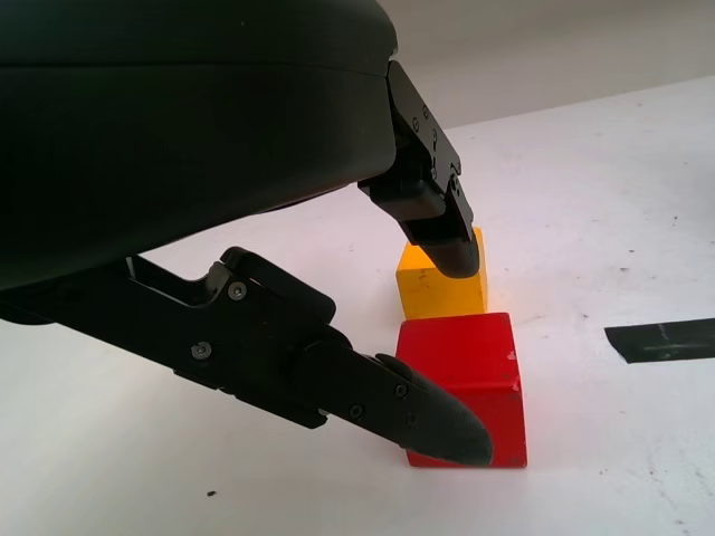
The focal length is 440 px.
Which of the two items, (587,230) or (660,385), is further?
(587,230)

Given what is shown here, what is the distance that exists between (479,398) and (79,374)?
296mm

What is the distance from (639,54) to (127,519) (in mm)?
701

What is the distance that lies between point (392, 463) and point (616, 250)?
204 mm

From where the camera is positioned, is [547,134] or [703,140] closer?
[703,140]

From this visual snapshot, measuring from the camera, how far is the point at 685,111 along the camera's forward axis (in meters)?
0.469

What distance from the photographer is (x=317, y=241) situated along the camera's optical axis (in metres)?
0.422

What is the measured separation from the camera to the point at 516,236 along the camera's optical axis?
0.335m

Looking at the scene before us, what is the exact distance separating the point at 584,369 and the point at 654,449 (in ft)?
0.152

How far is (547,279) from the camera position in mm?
277

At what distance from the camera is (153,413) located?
259 millimetres

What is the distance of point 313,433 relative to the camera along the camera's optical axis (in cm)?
21.6

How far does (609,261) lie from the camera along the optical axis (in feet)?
0.905

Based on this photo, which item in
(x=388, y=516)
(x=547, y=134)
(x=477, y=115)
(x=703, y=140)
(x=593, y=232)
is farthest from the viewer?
(x=477, y=115)

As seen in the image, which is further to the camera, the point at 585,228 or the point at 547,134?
the point at 547,134

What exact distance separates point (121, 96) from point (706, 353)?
24.6 centimetres

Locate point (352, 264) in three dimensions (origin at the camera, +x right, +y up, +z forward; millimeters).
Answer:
(-3, 0, 367)

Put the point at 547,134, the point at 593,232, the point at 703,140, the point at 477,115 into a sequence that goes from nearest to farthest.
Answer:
the point at 593,232 < the point at 703,140 < the point at 547,134 < the point at 477,115

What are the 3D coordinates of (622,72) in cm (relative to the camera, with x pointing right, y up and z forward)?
(34.8, 25.1, 56.7)

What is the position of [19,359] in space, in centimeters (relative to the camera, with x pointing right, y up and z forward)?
(-28.1, -7.9, 36.2)

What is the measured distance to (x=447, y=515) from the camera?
166mm

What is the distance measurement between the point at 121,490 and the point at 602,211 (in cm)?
35.9

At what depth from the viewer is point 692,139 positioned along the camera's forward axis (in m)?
0.404
